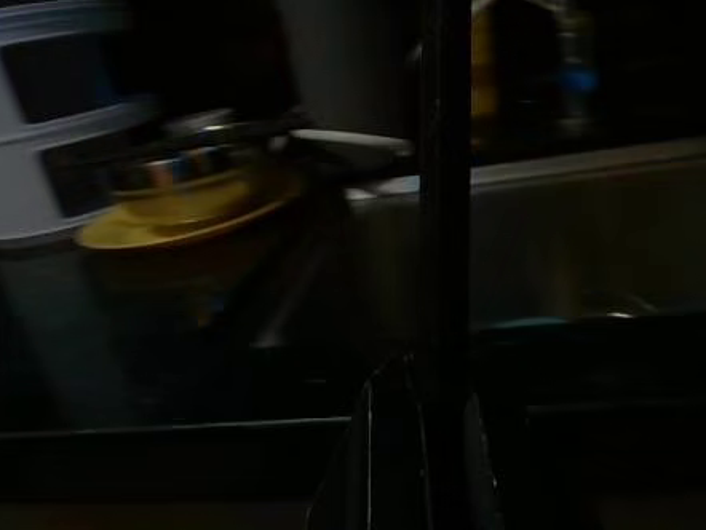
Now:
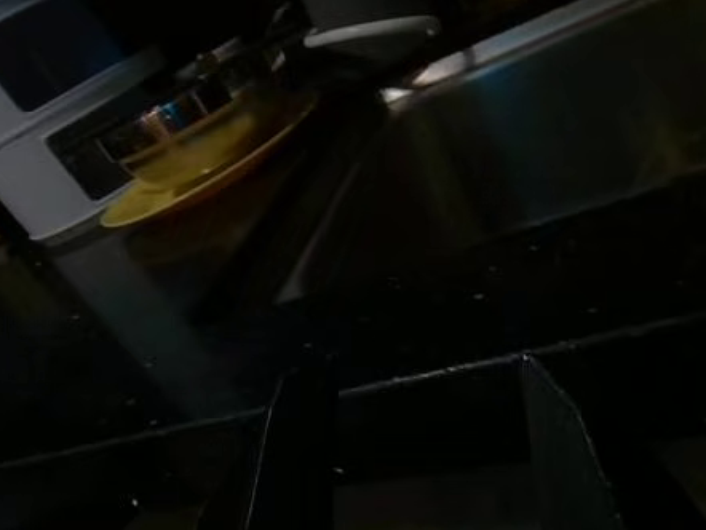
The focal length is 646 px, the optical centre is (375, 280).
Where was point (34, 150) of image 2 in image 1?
[21, 160]
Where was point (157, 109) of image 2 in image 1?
[167, 160]
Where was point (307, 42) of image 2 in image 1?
[301, 133]
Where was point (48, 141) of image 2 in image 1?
[38, 155]
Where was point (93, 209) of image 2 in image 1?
[61, 225]
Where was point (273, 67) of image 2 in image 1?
[271, 148]
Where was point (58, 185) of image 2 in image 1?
[32, 196]
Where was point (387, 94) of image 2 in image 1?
[352, 193]
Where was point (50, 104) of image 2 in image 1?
[48, 123]
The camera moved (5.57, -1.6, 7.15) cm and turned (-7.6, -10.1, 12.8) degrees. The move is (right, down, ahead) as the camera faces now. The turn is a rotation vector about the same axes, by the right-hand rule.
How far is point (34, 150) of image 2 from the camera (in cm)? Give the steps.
Same point in image 1: (21, 160)
Lens distortion: small
With the camera's turn undone = (21, 160) rotated by (7.6, 10.1, -12.8) degrees = (125, 148)
Shift in x = 125 - 34 = 91 px
Pixels from centre = 125 - 375 = -250 px
Depth = (focal length × move right - pixels from centre × move ahead) / shift = (646 × 5.57 - (-250) × 7.15) / 91 = (3598.22 - (-1787.5)) / 91 = 5385.72 / 91 = 59.2 cm
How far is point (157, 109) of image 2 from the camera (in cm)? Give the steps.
Same point in image 1: (167, 160)
Lens distortion: small
With the camera's turn undone = (167, 160) rotated by (7.6, 10.1, -12.8) degrees = (252, 113)
Shift in x = 252 - 157 = 95 px
Pixels from centre = 252 - 375 = -123 px
Depth = (focal length × move right - pixels from centre × move ahead) / shift = (646 × 5.57 - (-123) × 7.15) / 95 = (3598.22 - (-879.45)) / 95 = 4477.67 / 95 = 47.1 cm
